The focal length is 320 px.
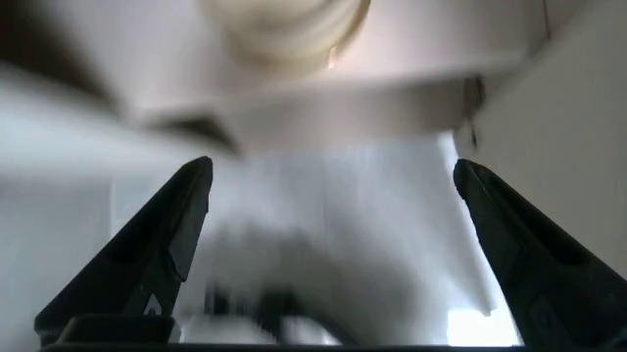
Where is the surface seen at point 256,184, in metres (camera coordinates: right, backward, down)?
(-0.127, -0.737, 0.019)

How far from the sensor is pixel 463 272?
627 mm

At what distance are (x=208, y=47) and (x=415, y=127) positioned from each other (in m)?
0.363

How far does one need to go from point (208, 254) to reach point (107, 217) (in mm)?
280

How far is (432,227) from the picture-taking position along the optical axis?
0.647 meters

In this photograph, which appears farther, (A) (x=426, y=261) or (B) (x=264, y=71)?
(A) (x=426, y=261)

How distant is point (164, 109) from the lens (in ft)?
1.120

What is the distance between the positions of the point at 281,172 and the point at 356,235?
0.215 metres

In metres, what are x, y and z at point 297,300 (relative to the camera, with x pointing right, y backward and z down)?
(-0.031, -0.700, 0.273)

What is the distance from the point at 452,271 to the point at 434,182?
0.590ft

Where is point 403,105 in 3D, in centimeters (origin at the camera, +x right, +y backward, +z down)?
(16.0, -55.8, -12.5)

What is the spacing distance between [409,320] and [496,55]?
54.1 centimetres

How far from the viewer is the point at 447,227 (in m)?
0.641

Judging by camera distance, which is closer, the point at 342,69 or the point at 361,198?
the point at 342,69

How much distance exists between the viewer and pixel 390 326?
65.0 cm

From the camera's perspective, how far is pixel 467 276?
625mm

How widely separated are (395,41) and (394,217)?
17.19 inches

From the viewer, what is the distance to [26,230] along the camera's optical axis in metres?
0.620

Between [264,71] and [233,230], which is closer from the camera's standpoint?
[264,71]

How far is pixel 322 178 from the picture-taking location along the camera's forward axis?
0.705 metres

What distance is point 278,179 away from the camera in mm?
726
